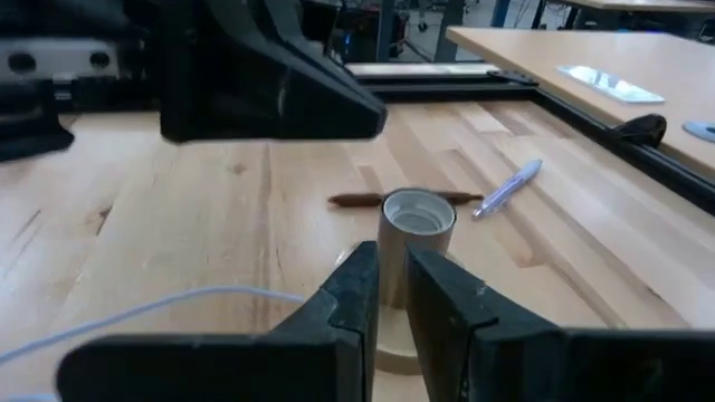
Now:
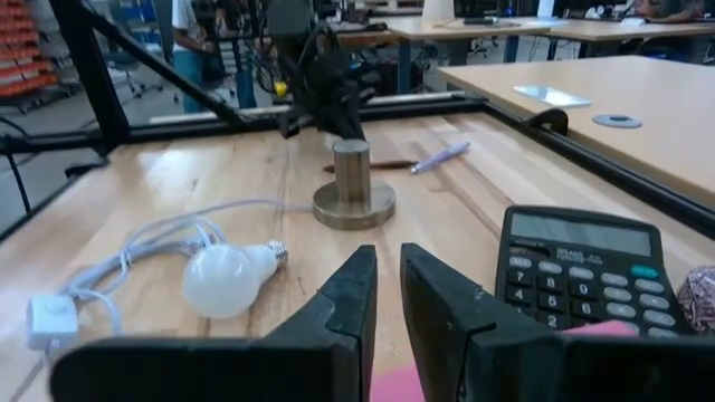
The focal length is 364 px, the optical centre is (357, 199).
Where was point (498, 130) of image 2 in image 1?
[565, 135]
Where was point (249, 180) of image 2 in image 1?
[203, 214]
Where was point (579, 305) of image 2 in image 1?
out of view
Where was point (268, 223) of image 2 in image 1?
hidden
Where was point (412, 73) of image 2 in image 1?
[394, 26]
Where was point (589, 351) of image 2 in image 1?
on the gripper
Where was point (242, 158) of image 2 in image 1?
[193, 160]
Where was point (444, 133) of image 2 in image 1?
[492, 135]
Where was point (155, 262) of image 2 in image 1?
out of view
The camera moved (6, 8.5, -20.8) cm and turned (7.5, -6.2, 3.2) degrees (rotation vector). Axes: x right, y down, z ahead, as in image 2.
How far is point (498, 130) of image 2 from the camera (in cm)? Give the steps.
In image 1: (565, 135)
Lens distortion: small
With the camera's turn undone = (565, 135) rotated by (-7.5, 6.2, -3.2) degrees = (614, 167)
Parallax in x = 614 - 498 = 116 px
Pixels from centre = 614 - 357 = 257 px
Depth = (focal length * move right - pixels from centre * move ahead) / parallax = (364 * 6 - 257 * (-20.8)) / 116 = (2184 - (-5345.6)) / 116 = 7529.6 / 116 = 64.9 cm
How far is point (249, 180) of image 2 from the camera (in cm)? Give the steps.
In image 1: (203, 214)
Lens distortion: small
With the camera's turn undone = (203, 214) rotated by (-7.5, 6.2, -3.2) degrees = (248, 268)
Parallax in y = 268 - 180 = 88 px
Pixels from centre = 268 - 199 = 69 px
Depth = (focal length * move down - pixels from centre * move ahead) / parallax = (364 * 8.5 - 69 * (-20.8)) / 88 = (3094 - (-1435.2)) / 88 = 4529.2 / 88 = 51.5 cm
